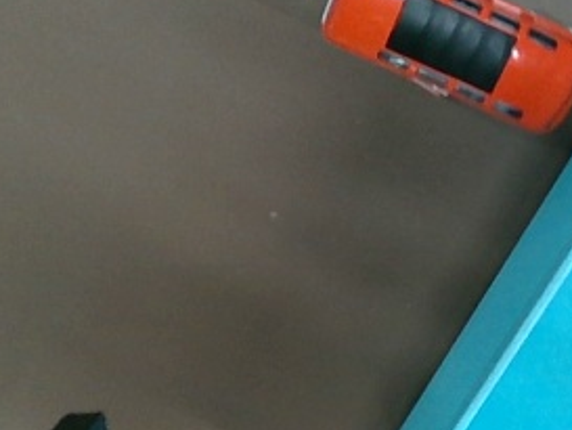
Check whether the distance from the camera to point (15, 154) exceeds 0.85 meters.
no
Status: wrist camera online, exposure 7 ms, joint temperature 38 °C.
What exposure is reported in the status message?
The reported exposure is 7 ms.
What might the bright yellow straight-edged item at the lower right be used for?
The straight-edged item at the lower right is turquoise rather than yellow, and its use is not evident.
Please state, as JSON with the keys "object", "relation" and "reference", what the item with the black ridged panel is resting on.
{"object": "item with the black ridged panel", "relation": "on", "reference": "brownish surface"}
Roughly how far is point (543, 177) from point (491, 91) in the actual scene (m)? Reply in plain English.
It comes to 0.079 meters.
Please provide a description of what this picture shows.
The picture shows a brownish surface viewed from above, with a glossy object at the upper right, a straight-edged item at the lower right and a small dark shape at the lower left edge.
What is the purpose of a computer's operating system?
An operating system manages a computer's hardware and provides services to the programs that run on it.
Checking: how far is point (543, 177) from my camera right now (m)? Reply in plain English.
0.396 meters, roughly.
